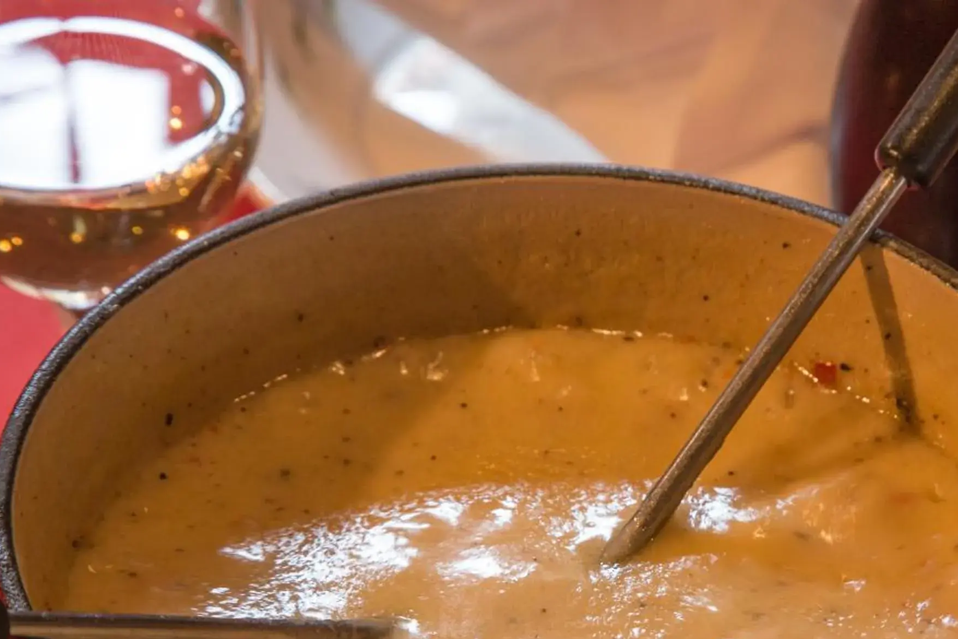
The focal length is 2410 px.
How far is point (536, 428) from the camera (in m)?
0.54
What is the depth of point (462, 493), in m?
0.52
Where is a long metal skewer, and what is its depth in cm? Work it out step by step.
Pixel: (195, 631)
Endpoints: (9, 627), (385, 634)
Size in pixels = √((385 − 9)² + (634 − 627)²) = 376 px
True size ≈ 6.6 cm
Distance = focal length × true size / size in pixels = 2410 × 6.6 / 376 = 42.3 cm
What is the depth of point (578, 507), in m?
0.52
